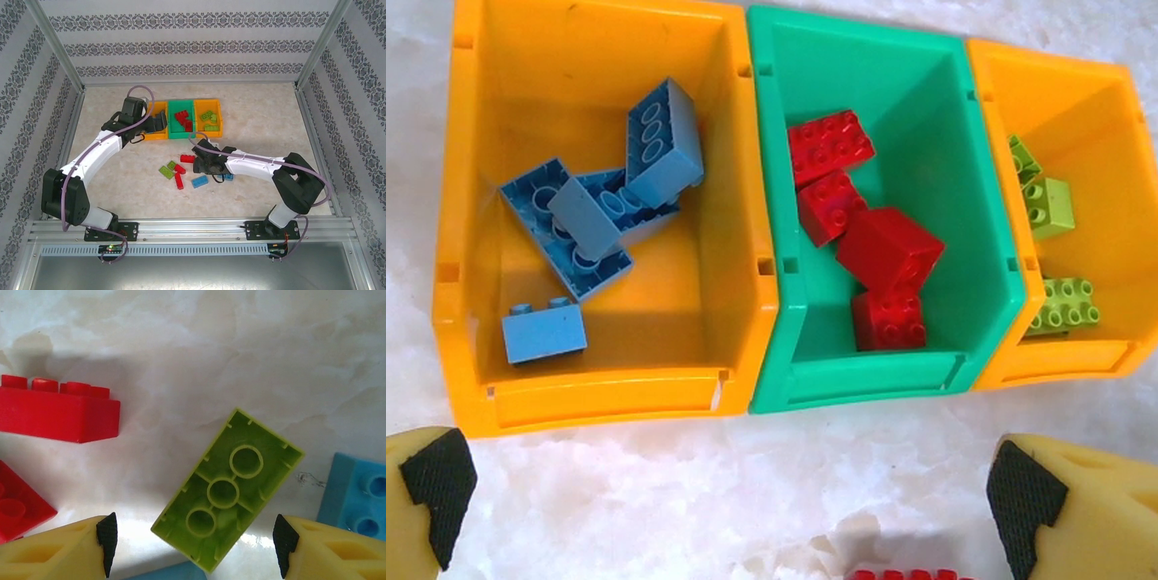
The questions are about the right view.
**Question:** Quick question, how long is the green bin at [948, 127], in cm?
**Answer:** 18.3 centimetres.

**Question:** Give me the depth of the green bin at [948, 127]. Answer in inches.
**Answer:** 10.7 inches.

